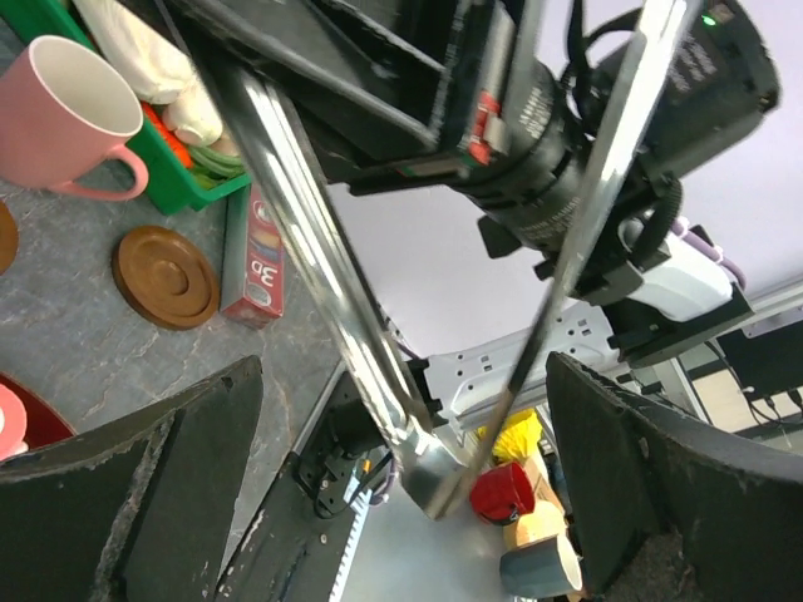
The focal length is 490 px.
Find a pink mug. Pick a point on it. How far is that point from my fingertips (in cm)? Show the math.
Where the fingertips would meet: pixel (402, 367), depth ≈ 14.9 cm
Pink mug: pixel (57, 126), depth ≈ 34.7 cm
Ahead = object depth - fingertip depth = 34.7 - 14.9 = 19.8 cm
Right of the fingertips ≈ -24.9 cm
Down from the fingertips ≈ -14.6 cm
Distance = √(ahead² + right² + down²) = √(19.8² + (-24.9)² + (-14.6)²) = 35.0 cm
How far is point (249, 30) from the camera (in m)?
0.106
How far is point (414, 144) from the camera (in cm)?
13.3
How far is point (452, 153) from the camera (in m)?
0.133
